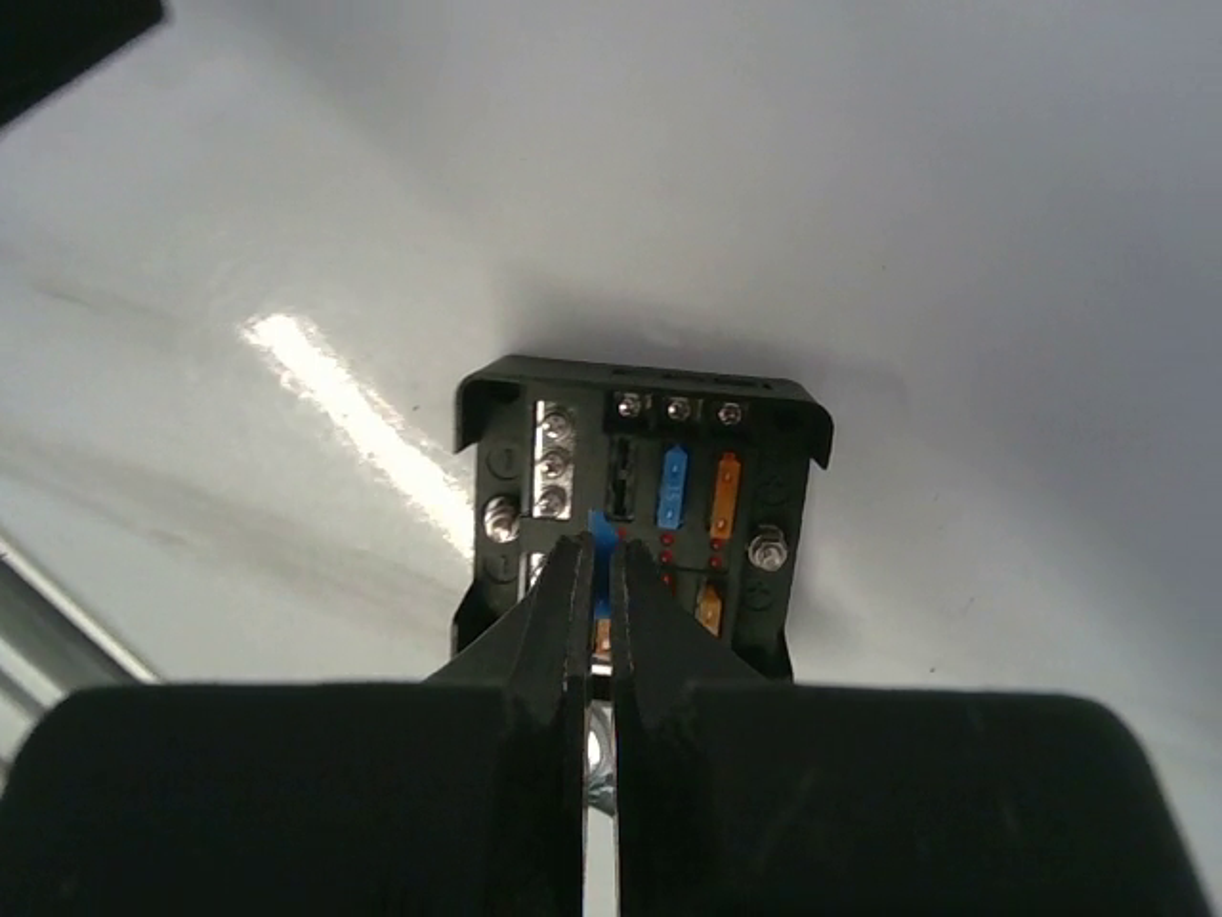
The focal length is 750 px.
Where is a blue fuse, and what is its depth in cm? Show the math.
Pixel: (673, 486)
Endpoints: (668, 529), (676, 445)
Apparent span = √((676 − 668)² + (529 − 445)²) = 84 px
True span ≈ 2.0 cm
Depth = focal length × true span / apparent span = 750 × 2.0 / 84 = 17.9 cm
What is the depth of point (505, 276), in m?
0.199
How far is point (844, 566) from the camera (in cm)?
21.3
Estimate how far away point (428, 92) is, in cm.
18.9
